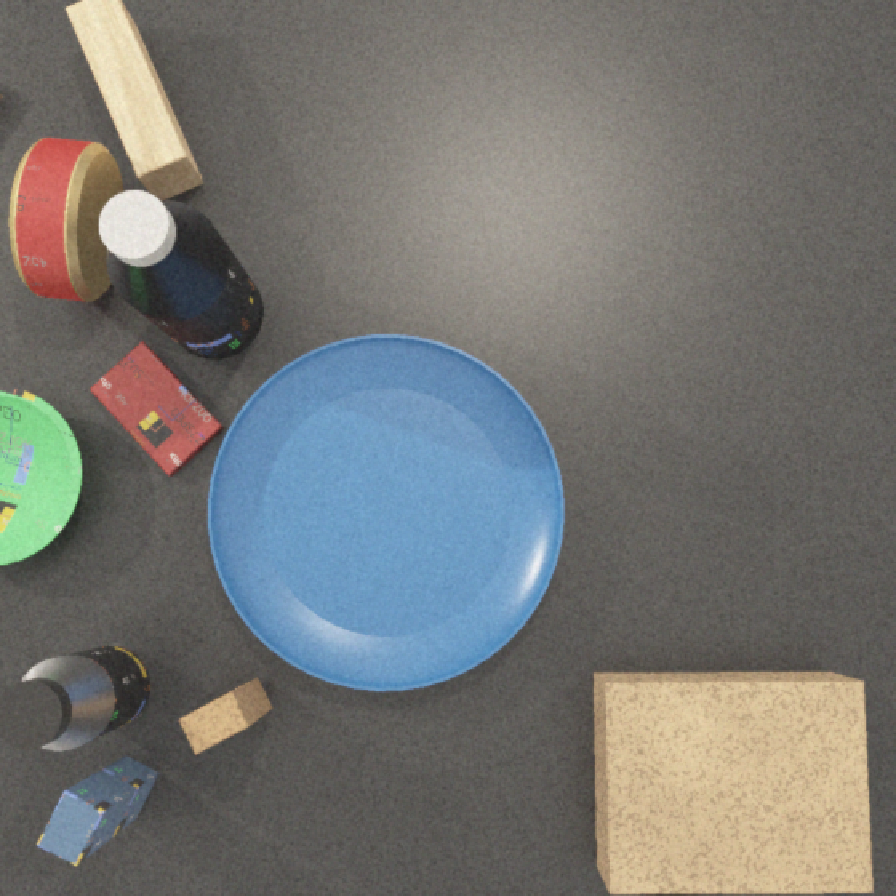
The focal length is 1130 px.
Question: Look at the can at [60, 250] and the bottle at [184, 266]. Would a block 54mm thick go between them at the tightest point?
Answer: no

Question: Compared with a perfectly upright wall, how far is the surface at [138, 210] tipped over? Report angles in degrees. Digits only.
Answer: 90

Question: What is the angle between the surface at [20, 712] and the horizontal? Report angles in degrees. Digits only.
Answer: 0

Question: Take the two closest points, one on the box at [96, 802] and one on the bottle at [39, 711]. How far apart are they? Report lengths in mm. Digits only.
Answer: 17

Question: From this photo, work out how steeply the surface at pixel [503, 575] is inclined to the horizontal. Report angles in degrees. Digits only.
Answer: 20

